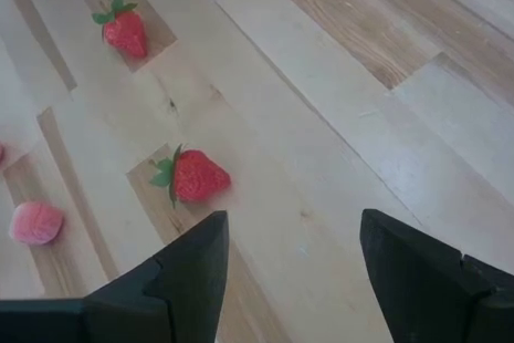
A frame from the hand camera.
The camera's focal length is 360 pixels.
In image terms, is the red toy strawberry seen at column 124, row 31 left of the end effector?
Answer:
yes
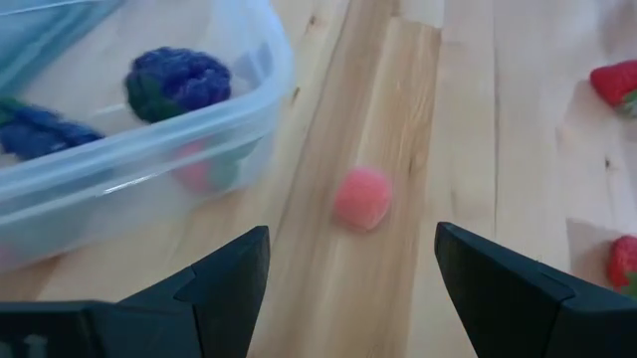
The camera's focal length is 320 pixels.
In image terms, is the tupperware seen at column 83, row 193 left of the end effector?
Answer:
yes
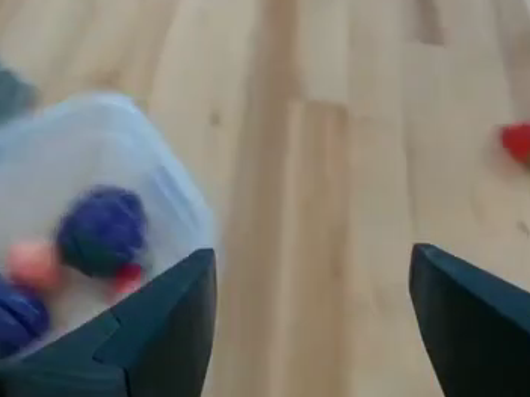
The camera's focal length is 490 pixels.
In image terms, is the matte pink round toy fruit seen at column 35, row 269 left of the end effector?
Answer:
yes
